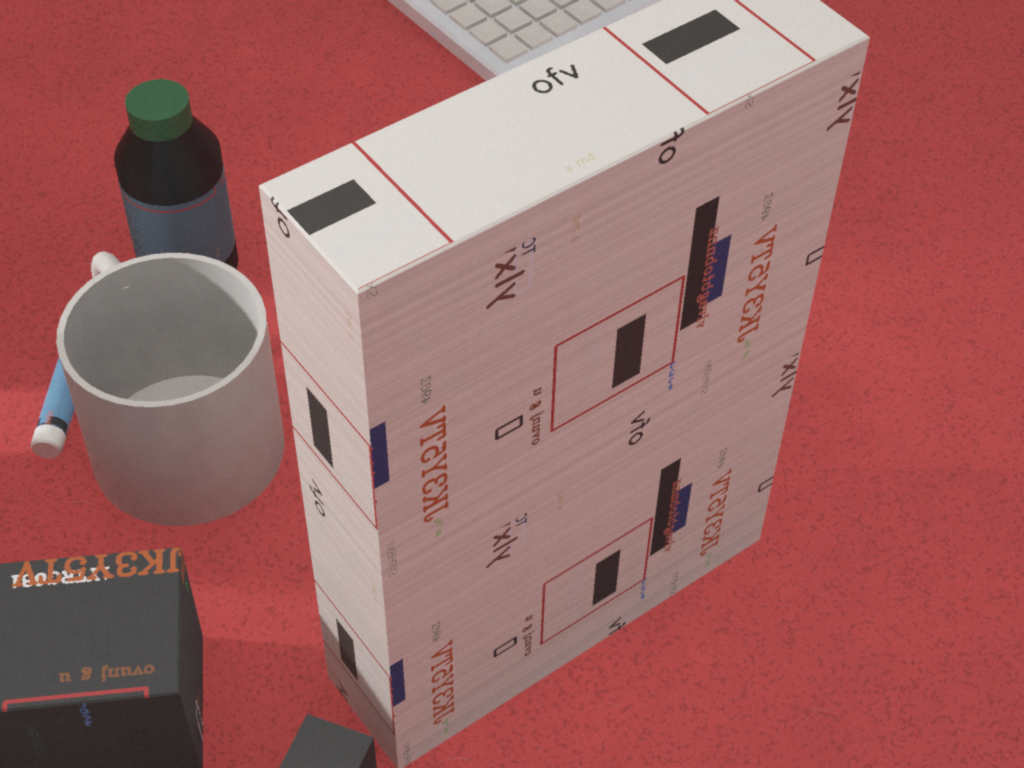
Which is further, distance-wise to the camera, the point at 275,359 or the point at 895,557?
the point at 275,359

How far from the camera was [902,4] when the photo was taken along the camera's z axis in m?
1.020

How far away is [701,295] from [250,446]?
25.2 cm

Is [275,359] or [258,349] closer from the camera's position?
[258,349]

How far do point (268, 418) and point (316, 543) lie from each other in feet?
0.453

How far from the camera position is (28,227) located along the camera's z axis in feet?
2.908

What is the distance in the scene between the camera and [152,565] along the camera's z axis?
0.666 meters

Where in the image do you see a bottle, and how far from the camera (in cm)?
(173, 177), 79.5 cm

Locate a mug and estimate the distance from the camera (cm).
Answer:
[170, 355], 80.2 cm

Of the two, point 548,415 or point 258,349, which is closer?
point 548,415

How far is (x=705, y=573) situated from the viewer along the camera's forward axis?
29.44 inches

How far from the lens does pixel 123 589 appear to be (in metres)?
0.658

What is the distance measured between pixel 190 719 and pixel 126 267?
0.213 metres

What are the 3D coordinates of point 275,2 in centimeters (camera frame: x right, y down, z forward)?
(-14.4, -23.2, 101.4)

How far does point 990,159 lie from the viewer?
0.930 m

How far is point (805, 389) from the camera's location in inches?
32.29

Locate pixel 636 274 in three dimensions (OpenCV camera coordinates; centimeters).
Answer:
(4.1, -3.6, 54.9)

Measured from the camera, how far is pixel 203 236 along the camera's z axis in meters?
0.827

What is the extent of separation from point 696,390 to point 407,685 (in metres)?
0.158
